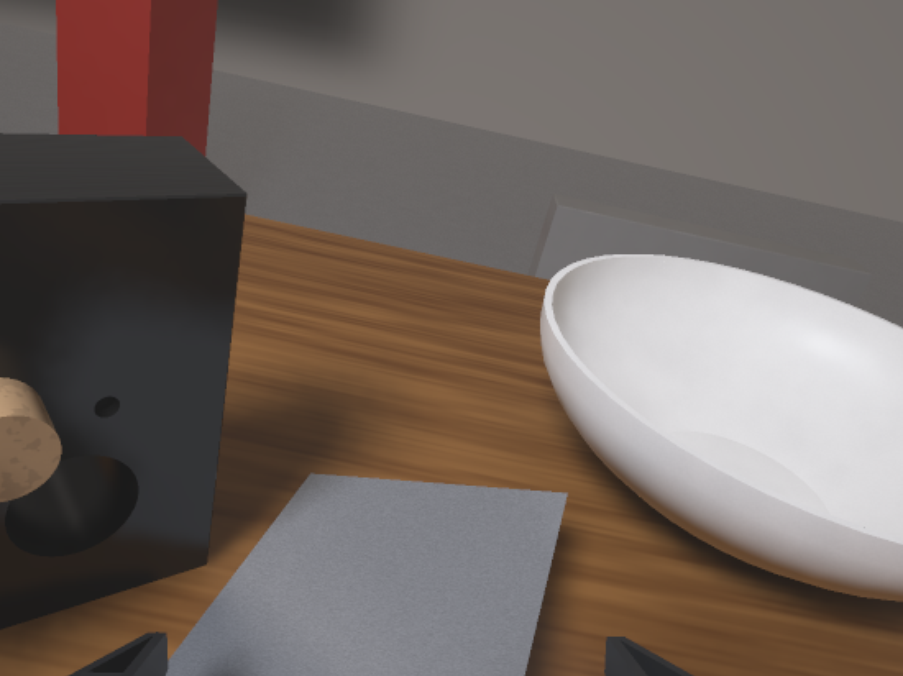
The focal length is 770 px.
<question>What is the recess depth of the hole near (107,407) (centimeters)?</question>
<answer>About 0.3 cm</answer>
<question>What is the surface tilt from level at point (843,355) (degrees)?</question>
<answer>About 58°</answer>
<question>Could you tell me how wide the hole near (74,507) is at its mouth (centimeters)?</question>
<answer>About 3.0 cm</answer>
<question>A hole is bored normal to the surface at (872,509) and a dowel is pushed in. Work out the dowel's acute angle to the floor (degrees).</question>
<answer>About 62°</answer>
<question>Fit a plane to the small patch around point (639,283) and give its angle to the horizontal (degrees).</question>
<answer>About 71°</answer>
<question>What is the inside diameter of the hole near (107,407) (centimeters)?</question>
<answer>About 0.6 cm</answer>
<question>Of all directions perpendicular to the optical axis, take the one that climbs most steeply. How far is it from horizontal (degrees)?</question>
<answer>About 63°</answer>
